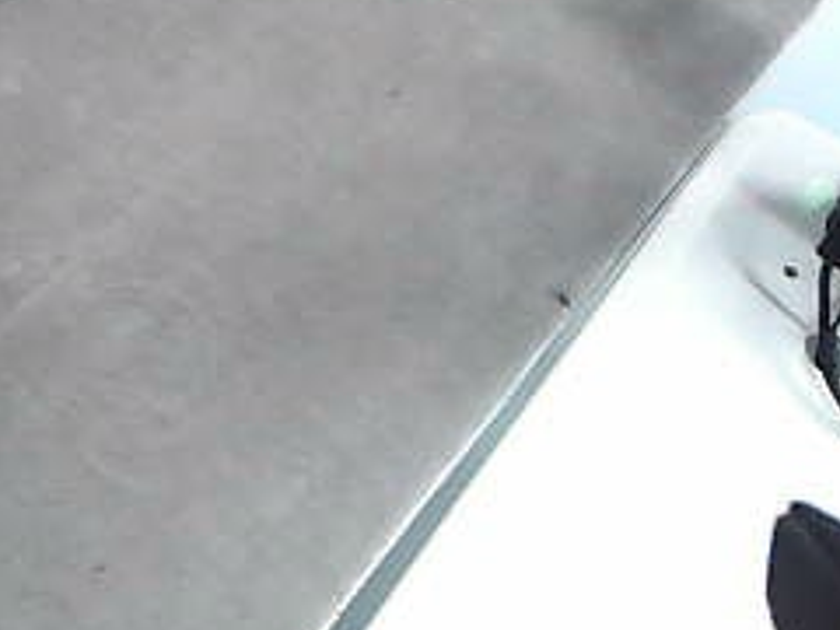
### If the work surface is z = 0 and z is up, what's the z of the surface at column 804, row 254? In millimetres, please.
~0 mm

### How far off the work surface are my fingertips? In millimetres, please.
~358 mm

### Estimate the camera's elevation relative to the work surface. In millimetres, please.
~473 mm

